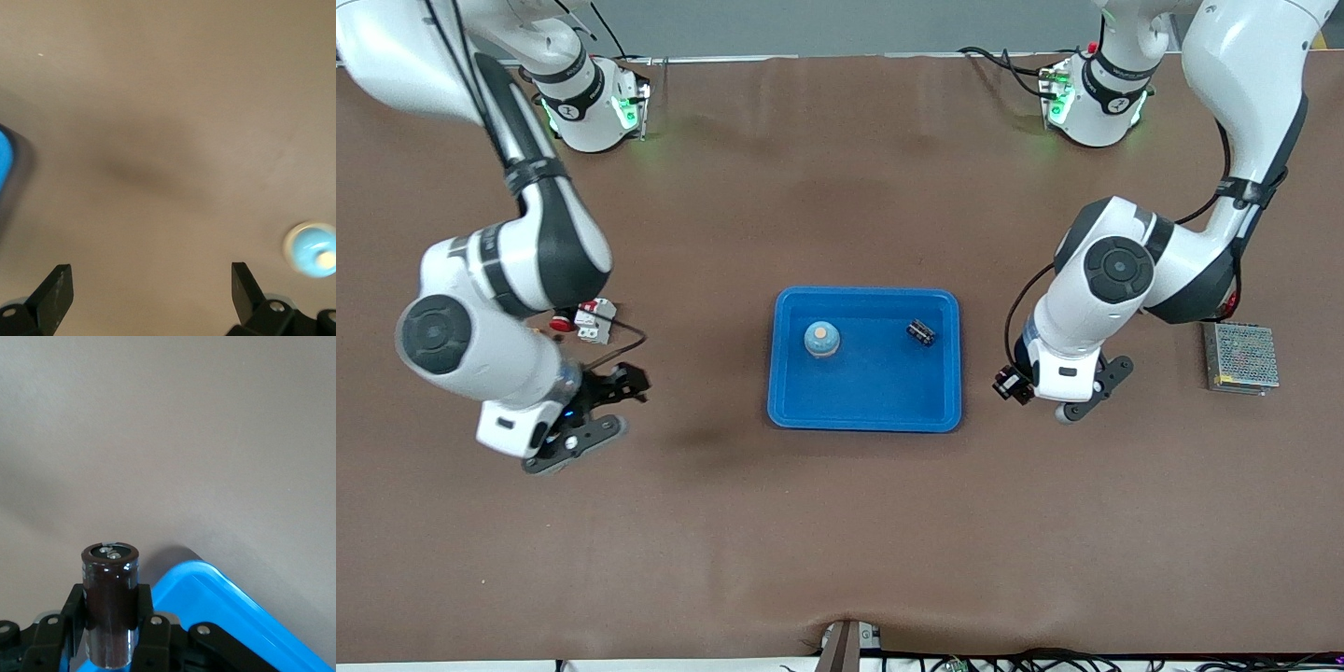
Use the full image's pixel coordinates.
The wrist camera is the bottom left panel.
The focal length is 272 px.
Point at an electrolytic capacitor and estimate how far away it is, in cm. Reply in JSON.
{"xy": [111, 605], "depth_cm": 13.1}
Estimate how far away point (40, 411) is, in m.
0.273
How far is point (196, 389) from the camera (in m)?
0.280
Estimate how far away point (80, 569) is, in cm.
29.8
